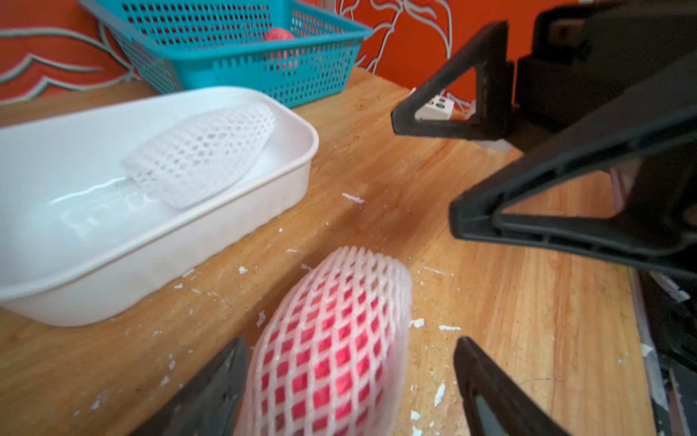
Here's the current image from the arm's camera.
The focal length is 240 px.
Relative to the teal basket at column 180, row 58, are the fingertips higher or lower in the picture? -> lower
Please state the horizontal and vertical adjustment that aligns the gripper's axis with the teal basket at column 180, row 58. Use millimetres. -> left 165 millimetres / up 105 millimetres
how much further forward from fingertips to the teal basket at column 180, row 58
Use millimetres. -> 207 millimetres
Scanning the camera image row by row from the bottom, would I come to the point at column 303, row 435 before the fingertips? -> yes
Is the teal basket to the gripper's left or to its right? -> left
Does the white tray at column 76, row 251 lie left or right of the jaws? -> left
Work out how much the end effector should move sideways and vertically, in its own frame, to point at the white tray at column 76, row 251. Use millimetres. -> left 214 millimetres / down 24 millimetres
